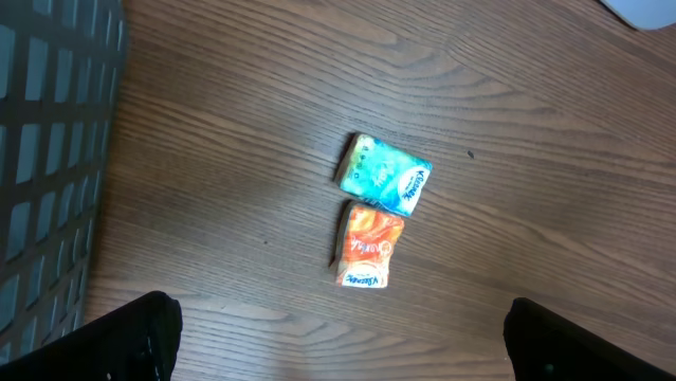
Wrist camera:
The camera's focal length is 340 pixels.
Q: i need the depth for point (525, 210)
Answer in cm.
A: It's 36.8 cm away.
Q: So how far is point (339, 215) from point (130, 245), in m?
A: Looks like 0.188 m.
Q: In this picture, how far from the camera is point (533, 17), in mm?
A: Roughly 330 mm from the viewpoint.
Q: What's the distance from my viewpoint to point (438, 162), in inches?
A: 13.4 in or so.
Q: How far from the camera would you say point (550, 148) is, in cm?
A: Estimated at 36.0 cm.
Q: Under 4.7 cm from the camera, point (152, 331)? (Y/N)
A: N
